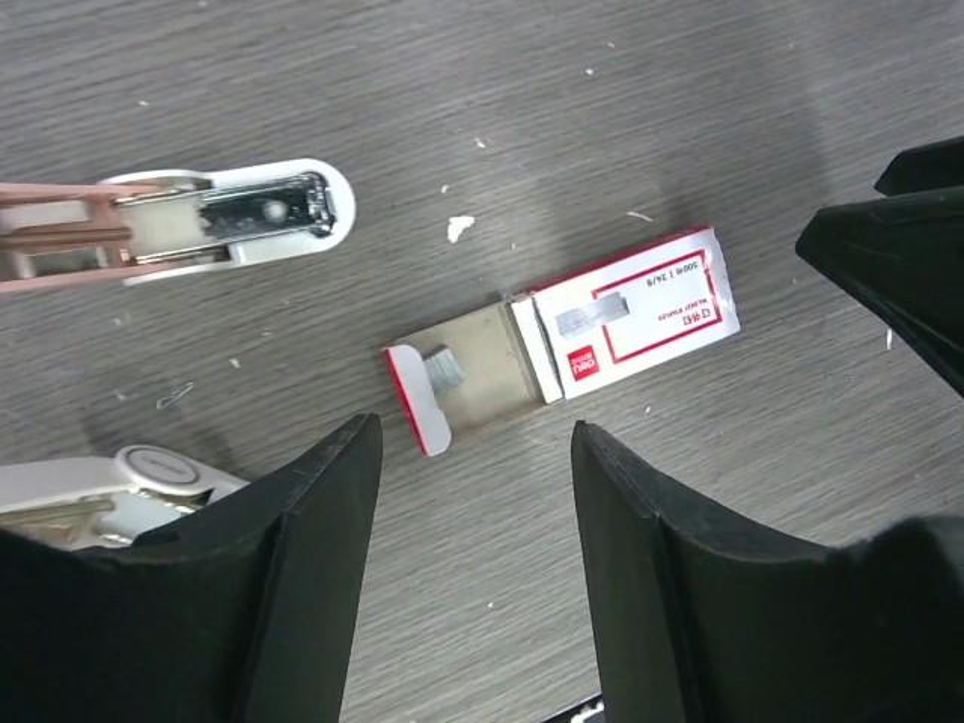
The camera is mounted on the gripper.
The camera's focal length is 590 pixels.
Q: How long is the box, measured along its longest visible side?
A: Judging from the image, the box is about 11.8 centimeters long.
Q: Which is the far one, the box or the small white stapler at pixel (76, 503)?
A: Seen from the camera, of the box and the small white stapler at pixel (76, 503) the further one is the box.
Q: What width must the gripper clear to close on the box?
A: The estimated width of the box is 3.9 centimeters.
